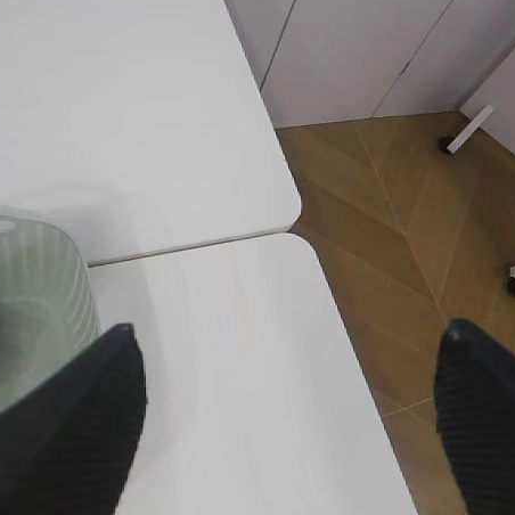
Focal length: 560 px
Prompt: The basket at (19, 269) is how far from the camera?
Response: 15.9 inches

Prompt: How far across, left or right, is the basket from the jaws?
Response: Left: 7.4 inches

